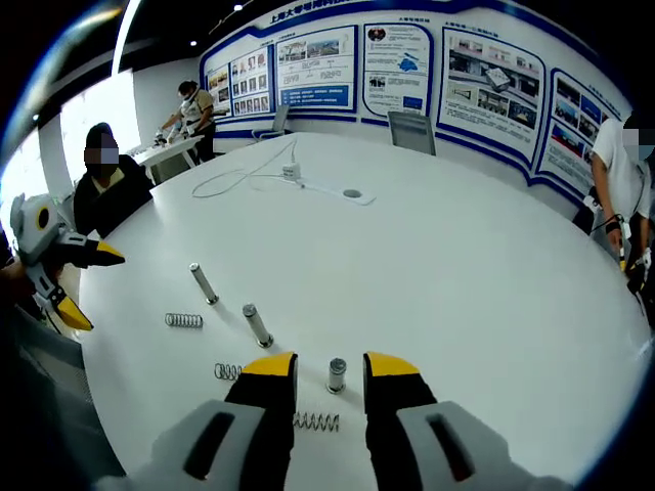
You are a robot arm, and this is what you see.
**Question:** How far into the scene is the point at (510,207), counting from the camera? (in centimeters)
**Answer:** 47.6 cm

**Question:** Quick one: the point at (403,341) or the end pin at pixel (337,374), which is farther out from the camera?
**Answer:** the point at (403,341)

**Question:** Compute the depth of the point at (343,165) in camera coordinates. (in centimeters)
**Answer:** 61.3 cm

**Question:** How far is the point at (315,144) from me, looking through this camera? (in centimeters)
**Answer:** 84.3 cm

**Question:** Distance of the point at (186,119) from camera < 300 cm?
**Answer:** yes

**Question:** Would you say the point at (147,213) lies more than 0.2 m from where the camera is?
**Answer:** yes

